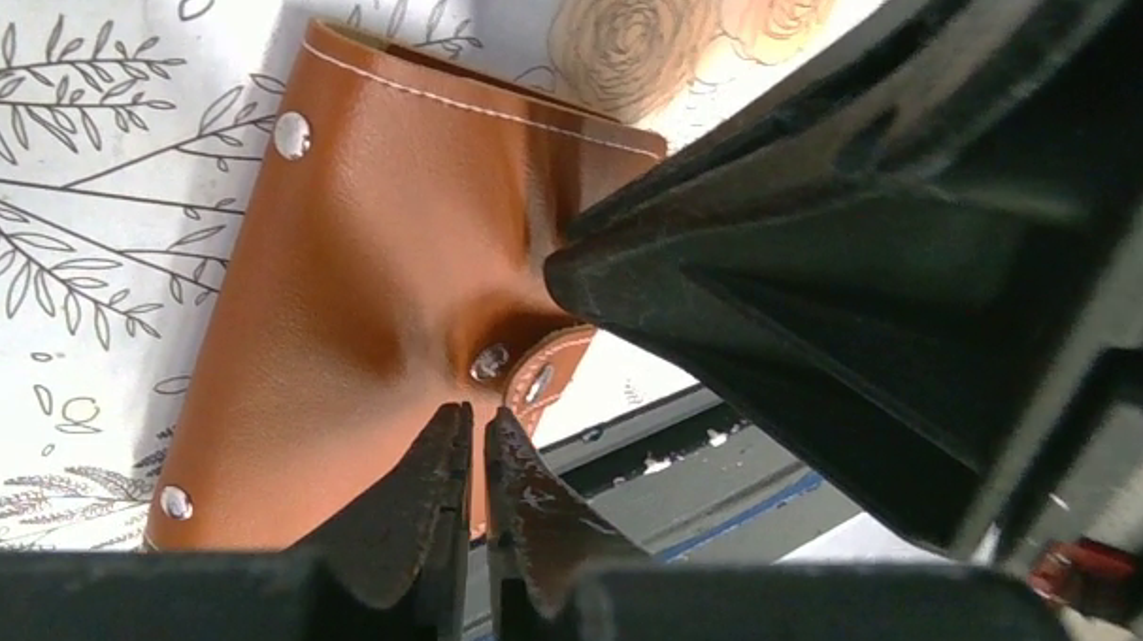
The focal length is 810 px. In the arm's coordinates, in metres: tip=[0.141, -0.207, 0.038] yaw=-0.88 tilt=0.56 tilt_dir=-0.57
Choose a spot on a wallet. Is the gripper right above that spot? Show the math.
Wallet: pixel (385, 317)
Where the gripper would land: (442, 378)
Gap right in the picture: about -0.010 m
Gap up in the picture: about 0.018 m
Picture right, in the arm's axes = (cos(yaw), sin(yaw)) = (cos(-0.88), sin(-0.88)) = (0.637, -0.771)
Picture up, in the arm's axes = (-sin(yaw), cos(yaw)) = (0.771, 0.637)
Move = gap right * picture right + gap up * picture up = -0.010 * (0.637, -0.771) + 0.018 * (0.771, 0.637) = (0.008, 0.019) m
Goal = tip + move = (0.141, -0.207) + (0.008, 0.019) = (0.149, -0.188) m
Length of the move = sqrt(0.008^2 + 0.019^2) = 0.021 m
Lined up (within 0.02 m)? 0.021 >= 0.02, so no
